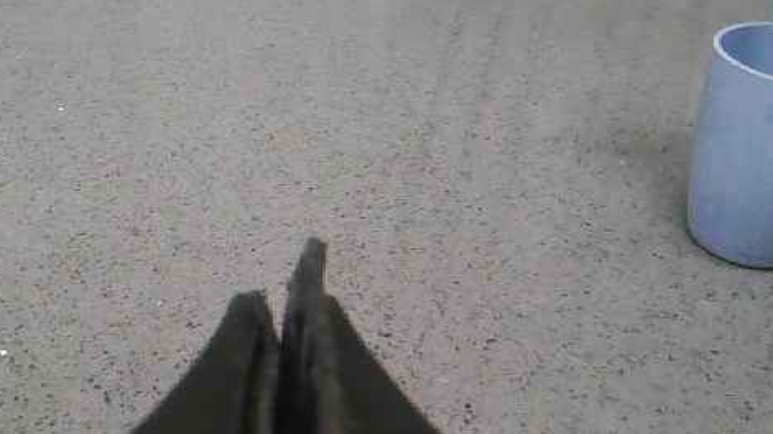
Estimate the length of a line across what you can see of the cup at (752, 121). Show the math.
Real span ≈ 12.0 cm
Opposite edges: (752, 23), (752, 267)
Span in pixels = 267 − 23 = 244 px
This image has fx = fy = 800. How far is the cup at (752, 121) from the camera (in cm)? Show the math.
Distance from the camera = focal length × real span / span in pixels = 800 × 12.0 / 244 = 39.3 cm
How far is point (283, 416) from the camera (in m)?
0.109
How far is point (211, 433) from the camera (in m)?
0.078
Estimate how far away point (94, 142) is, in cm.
52.3
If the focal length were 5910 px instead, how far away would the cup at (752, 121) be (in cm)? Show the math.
Distance from the camera = focal length × real span / span in pixels = 5910 × 12.0 / 244 = 290.7 cm
